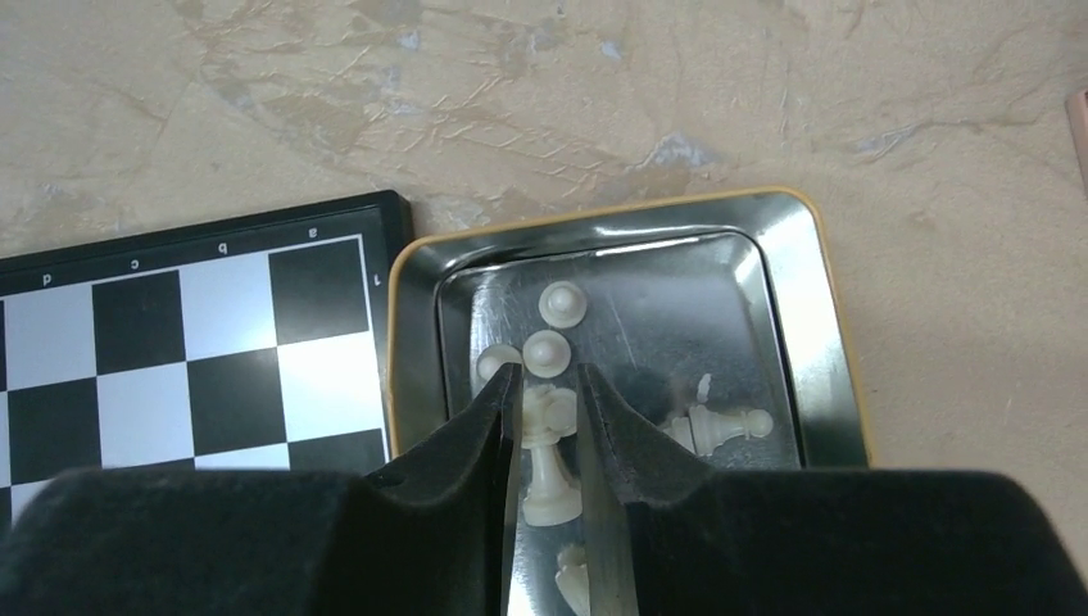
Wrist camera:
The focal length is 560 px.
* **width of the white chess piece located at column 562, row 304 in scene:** 16 millimetres
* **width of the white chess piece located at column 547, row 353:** 16 millimetres
